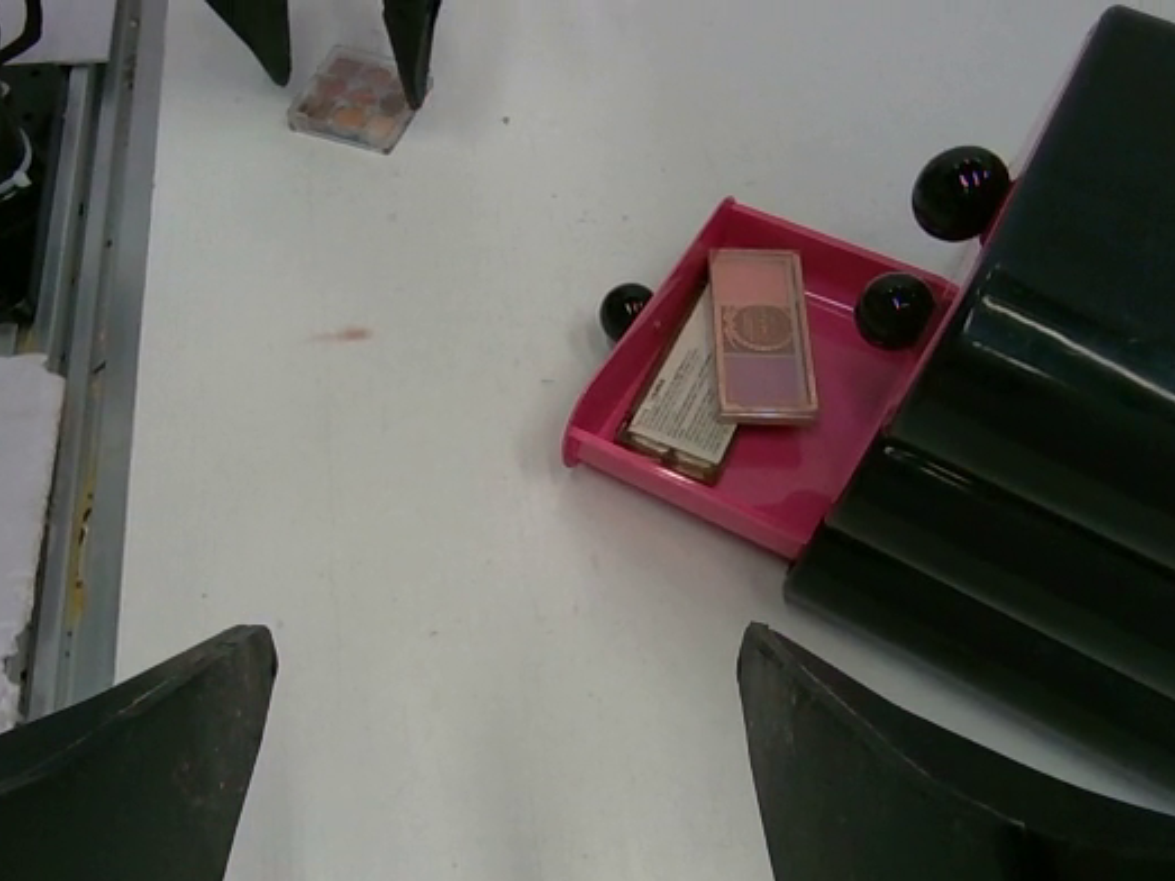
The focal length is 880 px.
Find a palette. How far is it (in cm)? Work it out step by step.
Pixel: (353, 102)
Edge pixels: (309, 86), (411, 112)
Size in the image = sqrt((411 - 309)^2 + (112 - 86)^2) = 105 px
Actual size: about 6.7 cm
Distance = focal length * actual size / size in the image = 880 * 6.7 / 105 = 56.2 cm
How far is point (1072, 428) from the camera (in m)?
0.242
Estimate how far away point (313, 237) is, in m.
0.483
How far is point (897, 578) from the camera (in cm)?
32.9
